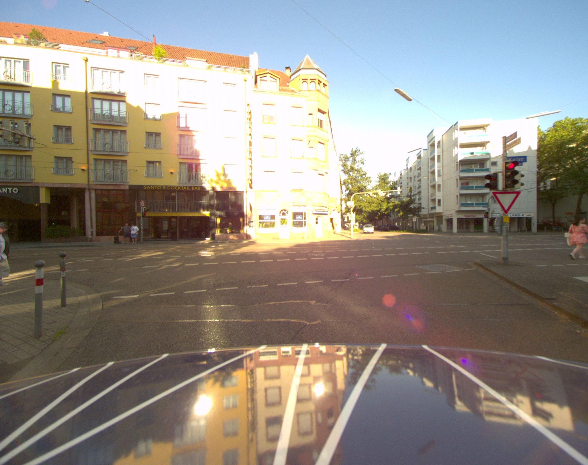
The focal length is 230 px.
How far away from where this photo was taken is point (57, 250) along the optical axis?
17.2m

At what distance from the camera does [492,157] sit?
1429 inches

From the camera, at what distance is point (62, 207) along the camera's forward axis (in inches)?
1068

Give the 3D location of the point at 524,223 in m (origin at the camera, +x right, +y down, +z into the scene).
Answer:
(44.76, -1.85, 42.57)

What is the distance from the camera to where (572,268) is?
7.45 metres

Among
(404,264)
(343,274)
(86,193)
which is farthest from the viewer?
(86,193)

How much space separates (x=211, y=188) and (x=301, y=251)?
46.5ft

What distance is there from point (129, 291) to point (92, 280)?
7.24ft

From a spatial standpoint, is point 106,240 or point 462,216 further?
point 462,216

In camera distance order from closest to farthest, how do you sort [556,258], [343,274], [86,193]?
[343,274], [556,258], [86,193]

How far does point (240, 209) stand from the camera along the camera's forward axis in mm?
24271

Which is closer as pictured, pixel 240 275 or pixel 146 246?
pixel 240 275

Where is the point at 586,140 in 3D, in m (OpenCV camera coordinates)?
(46.01, -14.48, 33.73)

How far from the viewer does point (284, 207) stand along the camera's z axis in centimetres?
2480

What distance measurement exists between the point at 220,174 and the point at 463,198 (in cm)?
3900

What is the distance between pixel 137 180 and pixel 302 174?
51.9 ft

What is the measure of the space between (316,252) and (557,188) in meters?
48.0

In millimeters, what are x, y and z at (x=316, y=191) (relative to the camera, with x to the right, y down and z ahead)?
(2580, -4531, 25366)

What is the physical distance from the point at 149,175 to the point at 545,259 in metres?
28.3

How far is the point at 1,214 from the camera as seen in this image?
24226 millimetres

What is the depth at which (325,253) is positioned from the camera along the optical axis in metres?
12.1

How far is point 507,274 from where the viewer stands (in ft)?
20.4

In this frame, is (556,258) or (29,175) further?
(29,175)
